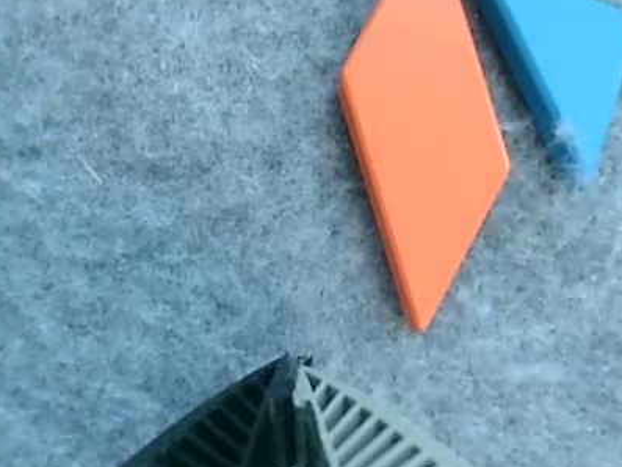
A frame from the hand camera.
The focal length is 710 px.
Input: What distance separates the spot at (x=434, y=148) from the camera?
[A] 81 millimetres
[B] 127 millimetres
Output: [B]
Input: Tell me the distance between the camera and the spot at (x=379, y=229).
[A] 127 millimetres
[B] 246 millimetres
[C] 473 millimetres
[D] 911 millimetres
Output: [A]
Input: Estimate how far from the lens the spot at (x=201, y=76) is.
[A] 133 millimetres
[B] 271 millimetres
Output: [A]
Input: Find the distance between the spot at (x=321, y=16) and the camera.
[A] 68 millimetres
[B] 34 millimetres
[C] 136 millimetres
[D] 17 millimetres
Output: [C]
Input: distance from camera to the spot at (x=572, y=284)?
[A] 65 millimetres
[B] 31 millimetres
[C] 135 millimetres
Output: [C]
Input: Distance between the spot at (x=321, y=16) and the spot at (x=434, y=148) please
[A] 34 millimetres
[B] 23 millimetres
Output: [A]
Input: How far is the spot at (x=426, y=331) located from the spot at (x=531, y=354)?
[A] 5 millimetres
[B] 10 millimetres
[C] 2 millimetres
[D] 21 millimetres
Output: [D]
Input: what is distance of the spot at (x=426, y=331) to the camera
[A] 132 millimetres
[B] 198 millimetres
[C] 297 millimetres
[D] 88 millimetres
Output: [A]
